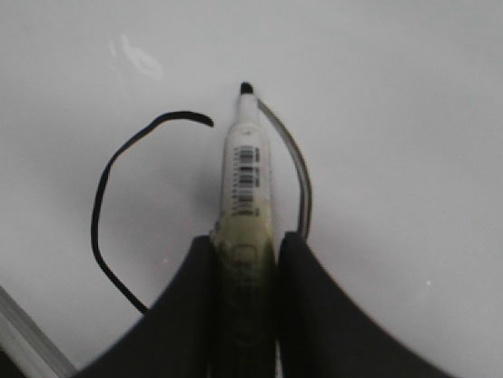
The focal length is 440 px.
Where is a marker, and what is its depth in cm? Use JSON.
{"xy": [242, 239], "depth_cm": 10.7}
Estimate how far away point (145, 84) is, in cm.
17.6
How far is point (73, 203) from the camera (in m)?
0.185
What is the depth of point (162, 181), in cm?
17.3
